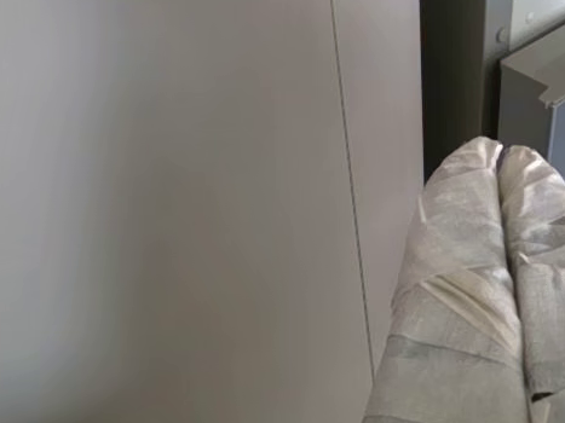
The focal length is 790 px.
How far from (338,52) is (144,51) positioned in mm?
122

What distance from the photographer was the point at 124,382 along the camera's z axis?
51.4cm

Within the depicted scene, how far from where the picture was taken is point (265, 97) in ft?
1.487

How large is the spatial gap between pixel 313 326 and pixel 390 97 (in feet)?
0.633

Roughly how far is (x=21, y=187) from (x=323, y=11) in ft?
0.592

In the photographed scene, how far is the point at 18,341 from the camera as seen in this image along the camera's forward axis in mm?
448

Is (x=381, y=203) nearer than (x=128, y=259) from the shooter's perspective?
No

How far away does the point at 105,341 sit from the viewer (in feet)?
1.593

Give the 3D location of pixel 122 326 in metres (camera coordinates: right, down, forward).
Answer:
(-0.092, 0.067, 0.487)

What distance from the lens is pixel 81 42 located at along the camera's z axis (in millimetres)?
372

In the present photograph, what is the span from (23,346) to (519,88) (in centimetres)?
33.5

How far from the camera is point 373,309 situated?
64.4 centimetres

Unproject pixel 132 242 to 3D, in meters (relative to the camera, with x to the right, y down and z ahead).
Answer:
(-0.081, 0.016, 0.455)

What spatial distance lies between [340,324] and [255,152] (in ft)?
0.679

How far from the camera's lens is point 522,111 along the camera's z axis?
512 millimetres

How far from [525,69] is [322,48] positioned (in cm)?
14.5

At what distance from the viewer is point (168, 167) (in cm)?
44.0

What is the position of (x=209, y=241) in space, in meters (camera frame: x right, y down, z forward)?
(-0.043, 0.017, 0.490)

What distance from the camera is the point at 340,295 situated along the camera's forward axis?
1.987 feet
